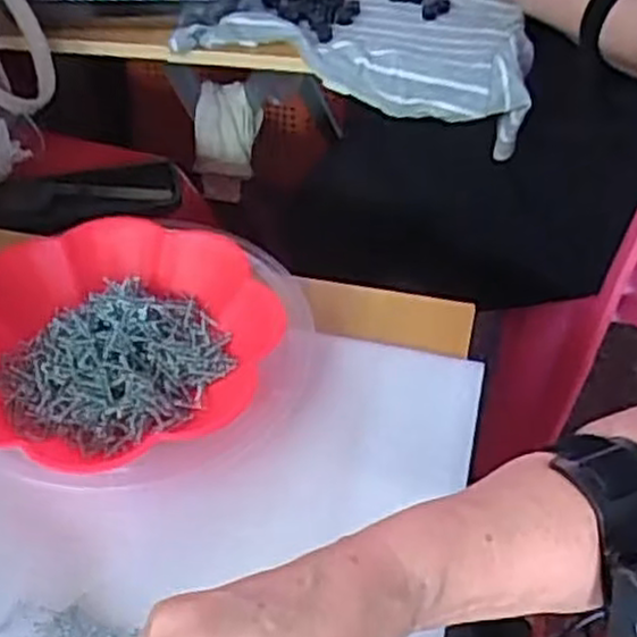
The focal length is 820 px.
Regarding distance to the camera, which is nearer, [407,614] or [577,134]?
[407,614]

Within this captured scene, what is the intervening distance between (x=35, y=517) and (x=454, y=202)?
478mm

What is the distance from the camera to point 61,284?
53.1 cm

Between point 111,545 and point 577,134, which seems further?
point 577,134

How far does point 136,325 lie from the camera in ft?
1.655

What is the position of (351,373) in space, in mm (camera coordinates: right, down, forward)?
(20, 34, 515)

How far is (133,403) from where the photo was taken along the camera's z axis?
0.467m

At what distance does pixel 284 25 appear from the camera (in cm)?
69.0

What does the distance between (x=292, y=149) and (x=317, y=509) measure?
0.899 metres

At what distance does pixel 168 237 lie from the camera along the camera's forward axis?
0.537 metres

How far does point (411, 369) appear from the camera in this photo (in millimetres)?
521

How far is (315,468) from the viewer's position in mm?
472

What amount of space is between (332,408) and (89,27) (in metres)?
0.417

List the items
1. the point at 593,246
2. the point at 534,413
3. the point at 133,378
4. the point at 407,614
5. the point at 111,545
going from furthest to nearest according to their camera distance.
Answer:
1. the point at 534,413
2. the point at 593,246
3. the point at 133,378
4. the point at 111,545
5. the point at 407,614

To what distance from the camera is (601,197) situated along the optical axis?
2.440 feet

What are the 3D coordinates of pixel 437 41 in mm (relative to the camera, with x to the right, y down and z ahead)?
(93, -221, 707)

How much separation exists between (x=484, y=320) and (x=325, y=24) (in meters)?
0.330

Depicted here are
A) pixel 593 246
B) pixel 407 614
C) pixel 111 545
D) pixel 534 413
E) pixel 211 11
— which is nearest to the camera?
pixel 407 614

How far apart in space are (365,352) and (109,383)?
16.1cm

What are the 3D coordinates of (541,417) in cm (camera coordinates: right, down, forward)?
(21.9, 10.0, 84.7)

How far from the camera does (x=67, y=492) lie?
433 millimetres

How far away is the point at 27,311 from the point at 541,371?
52.2 cm
